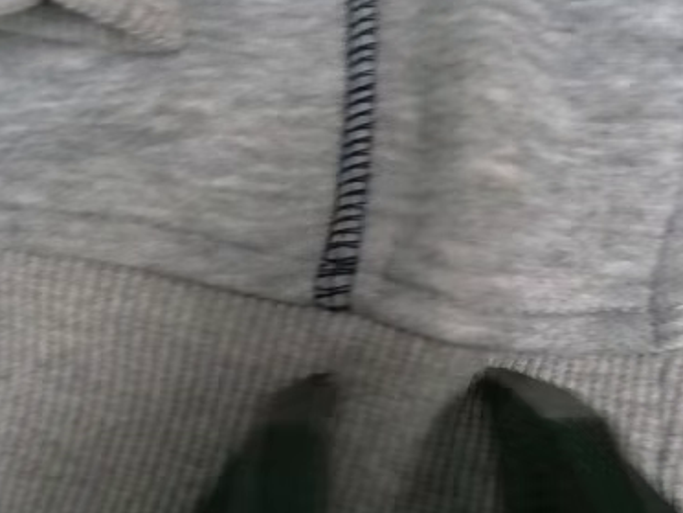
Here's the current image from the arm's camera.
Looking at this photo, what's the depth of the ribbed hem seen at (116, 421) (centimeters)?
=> 9.6 centimeters
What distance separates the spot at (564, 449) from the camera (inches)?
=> 2.9 inches
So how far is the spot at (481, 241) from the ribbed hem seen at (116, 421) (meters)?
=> 0.055 meters
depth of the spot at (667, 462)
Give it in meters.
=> 0.090 meters
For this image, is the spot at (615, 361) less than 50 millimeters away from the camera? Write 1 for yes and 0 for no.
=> 0
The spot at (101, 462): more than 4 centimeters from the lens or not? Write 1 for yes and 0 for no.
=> 1
